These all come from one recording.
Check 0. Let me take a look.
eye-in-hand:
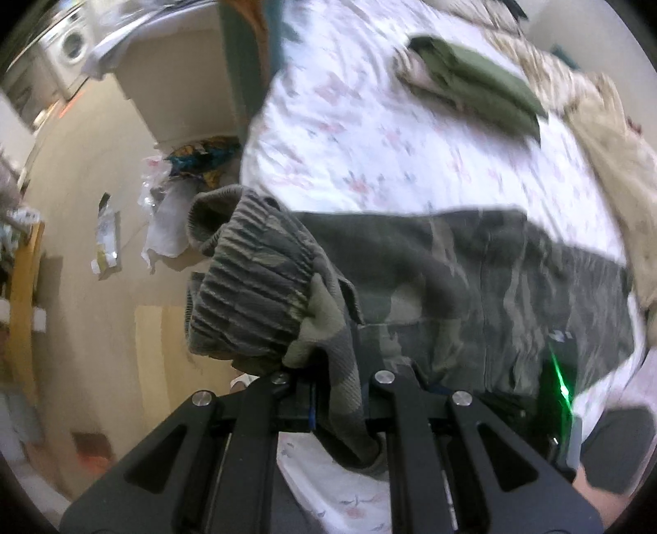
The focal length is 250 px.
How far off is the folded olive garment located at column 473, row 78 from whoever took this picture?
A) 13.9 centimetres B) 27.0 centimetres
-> B) 27.0 centimetres
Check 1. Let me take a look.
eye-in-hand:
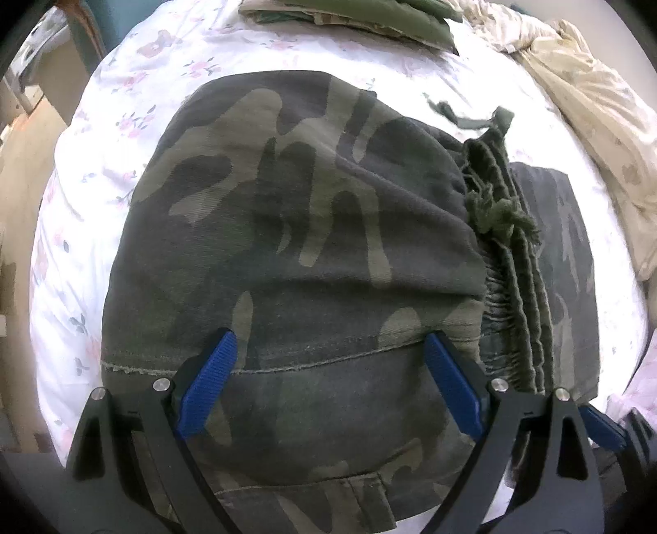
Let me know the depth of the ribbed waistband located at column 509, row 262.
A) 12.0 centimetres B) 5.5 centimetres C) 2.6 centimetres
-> A) 12.0 centimetres
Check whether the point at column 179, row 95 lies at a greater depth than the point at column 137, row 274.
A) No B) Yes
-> B) Yes
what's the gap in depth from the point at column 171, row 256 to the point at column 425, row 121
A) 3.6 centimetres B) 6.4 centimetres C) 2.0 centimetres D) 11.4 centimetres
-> D) 11.4 centimetres
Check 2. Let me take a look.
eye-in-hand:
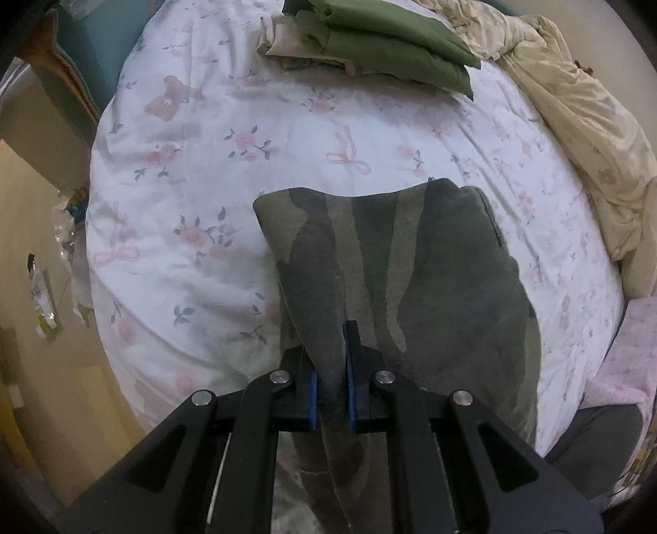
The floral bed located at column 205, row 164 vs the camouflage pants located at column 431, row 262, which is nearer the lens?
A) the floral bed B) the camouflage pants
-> B) the camouflage pants
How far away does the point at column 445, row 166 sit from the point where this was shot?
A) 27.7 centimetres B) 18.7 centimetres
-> A) 27.7 centimetres
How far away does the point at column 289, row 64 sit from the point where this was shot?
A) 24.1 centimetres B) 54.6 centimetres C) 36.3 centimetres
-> A) 24.1 centimetres
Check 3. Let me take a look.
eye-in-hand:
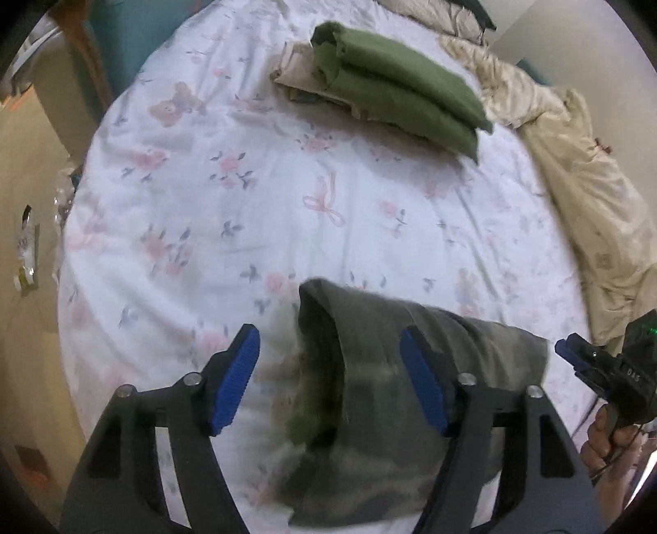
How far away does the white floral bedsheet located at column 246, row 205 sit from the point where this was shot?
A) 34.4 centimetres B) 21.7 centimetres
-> B) 21.7 centimetres
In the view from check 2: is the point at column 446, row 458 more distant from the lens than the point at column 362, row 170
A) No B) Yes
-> A) No
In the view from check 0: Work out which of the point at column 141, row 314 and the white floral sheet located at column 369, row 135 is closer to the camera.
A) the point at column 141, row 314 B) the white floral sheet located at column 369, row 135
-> B) the white floral sheet located at column 369, row 135
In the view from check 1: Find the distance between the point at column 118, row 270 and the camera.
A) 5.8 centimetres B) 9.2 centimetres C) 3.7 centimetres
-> B) 9.2 centimetres
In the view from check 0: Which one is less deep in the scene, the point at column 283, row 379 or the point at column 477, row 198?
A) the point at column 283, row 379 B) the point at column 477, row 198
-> A) the point at column 283, row 379
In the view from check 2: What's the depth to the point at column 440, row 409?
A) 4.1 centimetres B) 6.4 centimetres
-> B) 6.4 centimetres
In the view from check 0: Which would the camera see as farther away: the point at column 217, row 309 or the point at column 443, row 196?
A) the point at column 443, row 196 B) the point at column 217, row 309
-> A) the point at column 443, row 196
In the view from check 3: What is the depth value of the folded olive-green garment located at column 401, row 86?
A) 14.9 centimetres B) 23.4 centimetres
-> B) 23.4 centimetres
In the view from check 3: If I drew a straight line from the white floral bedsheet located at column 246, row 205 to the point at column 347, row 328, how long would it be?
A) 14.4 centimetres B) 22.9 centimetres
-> A) 14.4 centimetres
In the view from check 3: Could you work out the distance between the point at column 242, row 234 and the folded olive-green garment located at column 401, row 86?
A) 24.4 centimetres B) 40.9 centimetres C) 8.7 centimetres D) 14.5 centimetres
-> A) 24.4 centimetres
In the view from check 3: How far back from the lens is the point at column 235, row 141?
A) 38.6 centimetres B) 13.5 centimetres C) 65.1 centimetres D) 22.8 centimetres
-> D) 22.8 centimetres
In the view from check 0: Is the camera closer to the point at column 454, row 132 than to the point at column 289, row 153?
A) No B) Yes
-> A) No
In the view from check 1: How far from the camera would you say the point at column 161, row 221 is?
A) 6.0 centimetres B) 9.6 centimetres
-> B) 9.6 centimetres
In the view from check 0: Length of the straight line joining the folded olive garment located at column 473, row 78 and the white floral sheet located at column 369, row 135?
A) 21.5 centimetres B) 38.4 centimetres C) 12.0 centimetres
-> A) 21.5 centimetres
